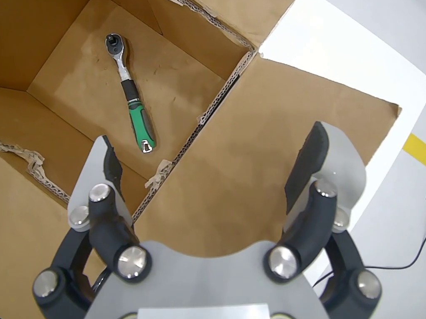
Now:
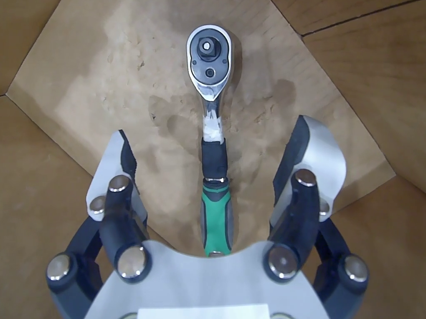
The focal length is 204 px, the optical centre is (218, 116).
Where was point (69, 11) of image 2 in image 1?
[77, 37]
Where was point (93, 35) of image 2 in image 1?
[89, 46]
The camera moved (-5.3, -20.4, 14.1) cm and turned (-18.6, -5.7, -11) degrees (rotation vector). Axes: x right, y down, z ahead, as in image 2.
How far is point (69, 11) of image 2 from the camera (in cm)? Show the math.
Match in image 1: (77, 37)
Lens distortion: too large to triangulate
Depth: about 15.8 cm
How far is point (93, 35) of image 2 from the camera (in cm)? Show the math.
Match in image 1: (89, 46)
Lens distortion: too large to triangulate
Depth: about 16.2 cm
